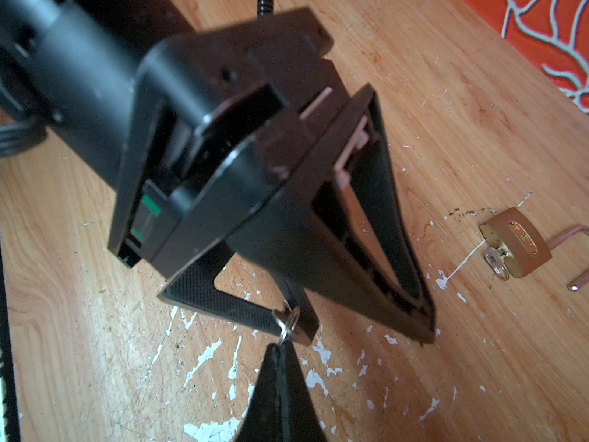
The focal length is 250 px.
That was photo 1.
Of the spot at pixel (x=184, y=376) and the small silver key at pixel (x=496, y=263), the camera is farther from the small silver key at pixel (x=496, y=263).
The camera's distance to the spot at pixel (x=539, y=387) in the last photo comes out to 0.233m.
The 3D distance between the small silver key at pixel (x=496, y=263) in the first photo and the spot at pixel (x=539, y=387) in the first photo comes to 0.101m.
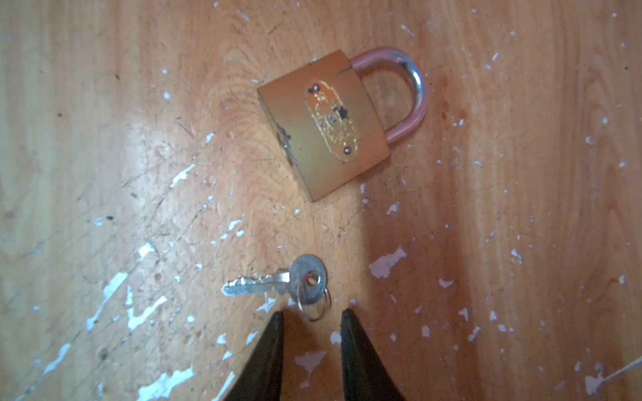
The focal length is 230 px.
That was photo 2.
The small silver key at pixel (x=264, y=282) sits 0.099m from the camera.
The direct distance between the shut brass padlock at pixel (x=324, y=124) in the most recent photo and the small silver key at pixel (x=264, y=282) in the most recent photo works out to 0.068m.
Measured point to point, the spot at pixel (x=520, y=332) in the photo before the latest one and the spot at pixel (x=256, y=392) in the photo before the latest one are 0.287m apart.
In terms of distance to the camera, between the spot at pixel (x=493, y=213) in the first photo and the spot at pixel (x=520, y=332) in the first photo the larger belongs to the spot at pixel (x=493, y=213) in the first photo.
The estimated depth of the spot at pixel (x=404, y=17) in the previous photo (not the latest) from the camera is 0.409m.
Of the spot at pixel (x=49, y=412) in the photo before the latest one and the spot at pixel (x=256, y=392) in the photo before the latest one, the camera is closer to the spot at pixel (x=256, y=392) in the photo before the latest one.
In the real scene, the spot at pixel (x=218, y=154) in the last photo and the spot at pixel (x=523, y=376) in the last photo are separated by 0.187m, point to point.
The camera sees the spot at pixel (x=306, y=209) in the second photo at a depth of 0.103m.
